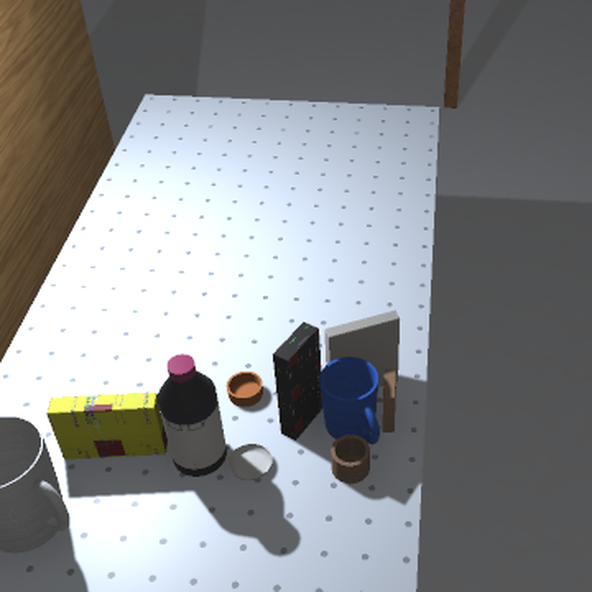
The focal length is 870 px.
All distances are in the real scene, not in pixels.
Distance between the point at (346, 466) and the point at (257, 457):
12 cm
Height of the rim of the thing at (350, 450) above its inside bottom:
3 cm
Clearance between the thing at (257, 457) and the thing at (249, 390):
7 cm
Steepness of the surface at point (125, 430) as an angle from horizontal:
90°
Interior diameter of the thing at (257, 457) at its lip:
5 cm
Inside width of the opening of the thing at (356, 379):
6 cm
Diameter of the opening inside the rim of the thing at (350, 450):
4 cm
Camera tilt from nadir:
48°
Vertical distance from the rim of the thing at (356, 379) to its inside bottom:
8 cm
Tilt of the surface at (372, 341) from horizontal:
90°
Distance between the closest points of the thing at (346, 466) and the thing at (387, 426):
4 cm
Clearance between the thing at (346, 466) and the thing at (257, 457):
7 cm
